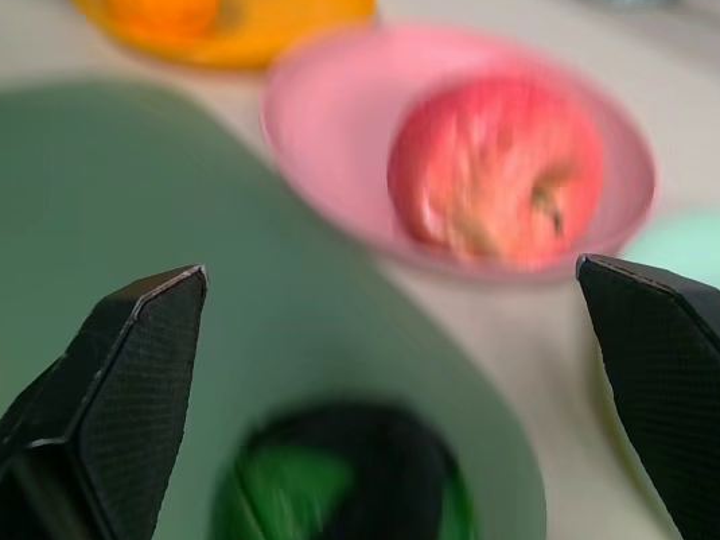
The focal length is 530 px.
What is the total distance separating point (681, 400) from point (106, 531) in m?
0.075

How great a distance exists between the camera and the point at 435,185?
20.5 cm

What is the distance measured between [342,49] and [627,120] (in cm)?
17.1

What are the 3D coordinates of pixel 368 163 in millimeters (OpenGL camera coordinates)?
(4, 52, -258)

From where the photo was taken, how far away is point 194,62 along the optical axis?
0.972 feet

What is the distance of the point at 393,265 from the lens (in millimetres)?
220

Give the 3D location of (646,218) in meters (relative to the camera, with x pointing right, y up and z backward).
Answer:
(0.129, 0.023, -0.243)

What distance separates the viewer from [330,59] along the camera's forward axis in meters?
0.312

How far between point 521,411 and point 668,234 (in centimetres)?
12.0

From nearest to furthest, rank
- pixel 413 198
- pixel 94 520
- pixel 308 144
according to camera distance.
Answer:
pixel 94 520 → pixel 413 198 → pixel 308 144

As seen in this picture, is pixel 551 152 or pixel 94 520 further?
pixel 551 152

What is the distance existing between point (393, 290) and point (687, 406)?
14.3cm

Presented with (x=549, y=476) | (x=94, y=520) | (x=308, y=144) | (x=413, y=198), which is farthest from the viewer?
(x=308, y=144)

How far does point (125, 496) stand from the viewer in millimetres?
65

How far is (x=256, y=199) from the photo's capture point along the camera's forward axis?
0.765 ft

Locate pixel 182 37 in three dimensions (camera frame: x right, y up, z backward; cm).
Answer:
(-10.8, 14.1, -31.1)

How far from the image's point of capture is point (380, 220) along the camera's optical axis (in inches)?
9.08

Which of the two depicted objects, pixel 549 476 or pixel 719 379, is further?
pixel 549 476

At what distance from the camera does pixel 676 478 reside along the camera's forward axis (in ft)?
0.245

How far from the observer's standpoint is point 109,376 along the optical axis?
0.206 feet

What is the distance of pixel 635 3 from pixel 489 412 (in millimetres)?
452

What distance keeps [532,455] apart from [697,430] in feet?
0.376

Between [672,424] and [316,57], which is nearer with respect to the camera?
[672,424]
